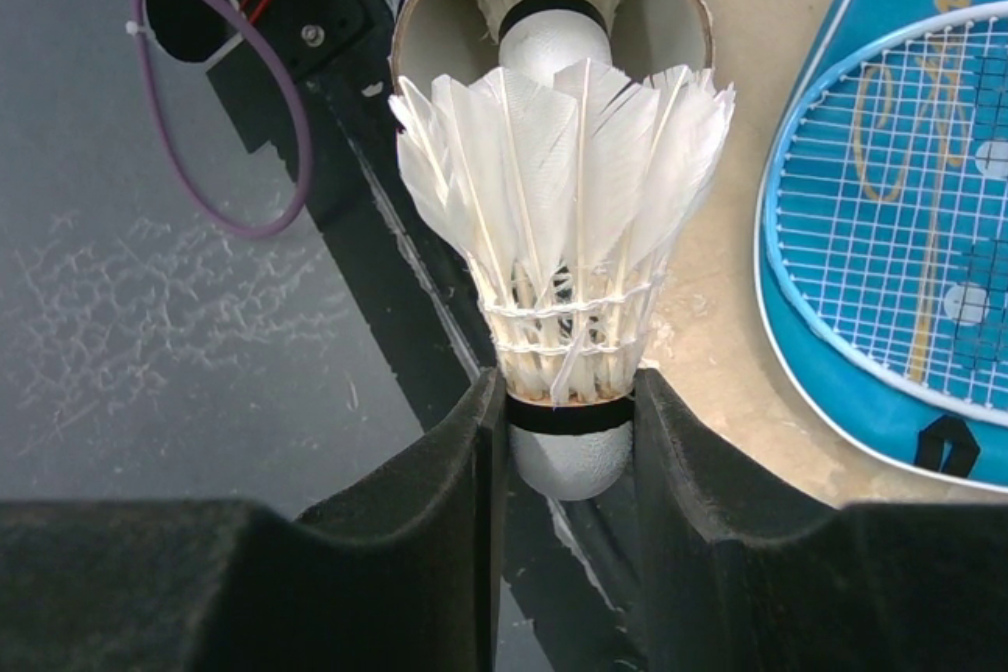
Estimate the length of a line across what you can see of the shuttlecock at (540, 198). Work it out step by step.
Real span ≈ 5.3 cm
Edges: (399, 155), (675, 239)
Span in the image = √((675 - 399)² + (239 - 155)²) = 288 px
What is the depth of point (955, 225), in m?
0.323
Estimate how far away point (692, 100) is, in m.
0.115
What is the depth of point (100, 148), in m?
0.467
